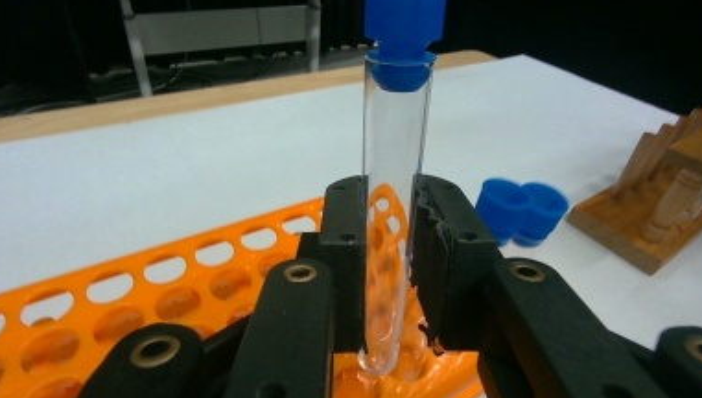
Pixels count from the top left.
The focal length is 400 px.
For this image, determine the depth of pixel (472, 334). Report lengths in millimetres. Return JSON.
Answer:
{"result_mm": 82}
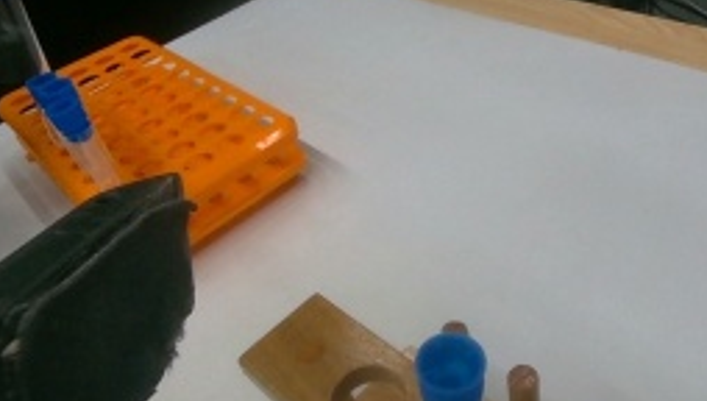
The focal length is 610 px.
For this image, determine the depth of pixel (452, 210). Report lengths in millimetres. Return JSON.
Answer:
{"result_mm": 356}
